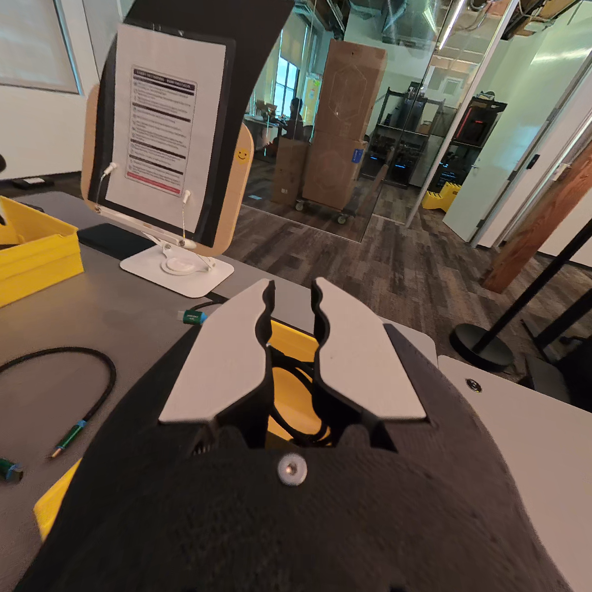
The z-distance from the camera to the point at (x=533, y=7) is 12 ft.
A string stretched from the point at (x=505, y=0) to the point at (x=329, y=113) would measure 9 ft.
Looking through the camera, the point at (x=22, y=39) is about 7 ft away.
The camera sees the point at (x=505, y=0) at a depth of 10 ft.
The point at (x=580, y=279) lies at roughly 11 ft from the camera.
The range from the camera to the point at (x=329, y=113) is 8 ft.
